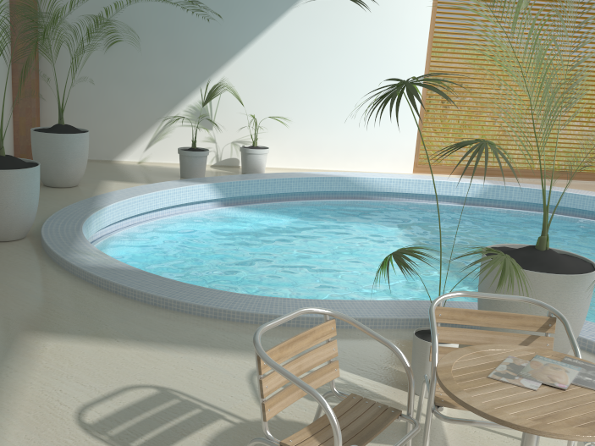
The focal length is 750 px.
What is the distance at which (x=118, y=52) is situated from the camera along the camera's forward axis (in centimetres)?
1029

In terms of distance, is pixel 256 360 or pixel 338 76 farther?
pixel 338 76

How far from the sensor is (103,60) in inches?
405

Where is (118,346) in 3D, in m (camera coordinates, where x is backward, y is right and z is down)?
(-4.37, -1.06, 0.73)

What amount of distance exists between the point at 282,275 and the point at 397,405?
3.04 m

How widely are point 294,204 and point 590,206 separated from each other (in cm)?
399

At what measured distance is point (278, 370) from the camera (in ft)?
8.69

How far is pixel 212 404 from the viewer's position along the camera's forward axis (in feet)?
12.3

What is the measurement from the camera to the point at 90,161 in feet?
34.6

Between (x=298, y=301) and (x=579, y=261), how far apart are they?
71.2 inches

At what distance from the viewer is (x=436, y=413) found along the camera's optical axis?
10.2 ft

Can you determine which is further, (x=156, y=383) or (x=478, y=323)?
(x=156, y=383)

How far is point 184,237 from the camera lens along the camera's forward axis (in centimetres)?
790

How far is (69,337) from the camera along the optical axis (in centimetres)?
445

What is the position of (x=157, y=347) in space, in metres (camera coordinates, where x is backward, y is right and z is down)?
(-4.40, -0.83, 0.74)

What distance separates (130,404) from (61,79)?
24.8ft

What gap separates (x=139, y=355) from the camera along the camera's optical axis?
168 inches

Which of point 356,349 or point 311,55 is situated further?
point 311,55

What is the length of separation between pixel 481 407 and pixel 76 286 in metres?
3.69

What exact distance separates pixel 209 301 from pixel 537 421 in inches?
118

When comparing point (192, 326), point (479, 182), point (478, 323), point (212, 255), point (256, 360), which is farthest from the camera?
point (479, 182)

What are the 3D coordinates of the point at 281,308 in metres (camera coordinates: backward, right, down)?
(-5.00, -0.11, 0.57)

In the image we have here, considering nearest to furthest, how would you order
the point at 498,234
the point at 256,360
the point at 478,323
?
the point at 256,360 → the point at 478,323 → the point at 498,234
